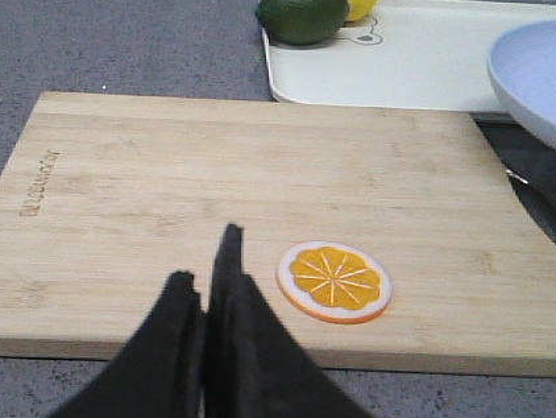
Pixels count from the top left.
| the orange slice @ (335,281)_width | 5.8 cm |
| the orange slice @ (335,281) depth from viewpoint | 33.1 cm |
